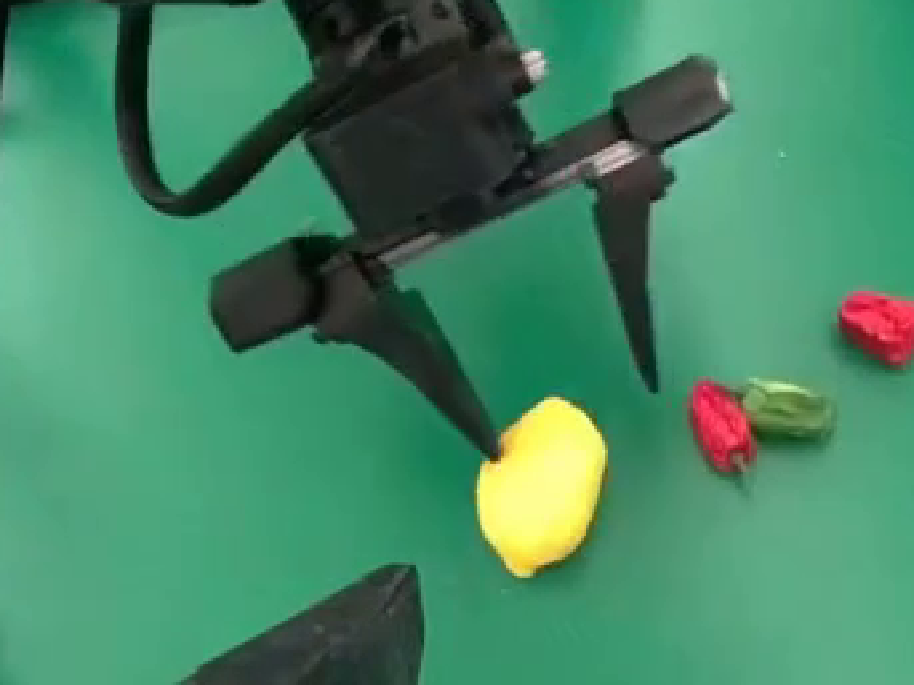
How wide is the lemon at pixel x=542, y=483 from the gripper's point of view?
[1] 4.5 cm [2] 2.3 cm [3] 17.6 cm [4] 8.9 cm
1
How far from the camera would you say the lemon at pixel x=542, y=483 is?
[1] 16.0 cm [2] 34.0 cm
2
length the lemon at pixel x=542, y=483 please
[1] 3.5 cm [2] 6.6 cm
2
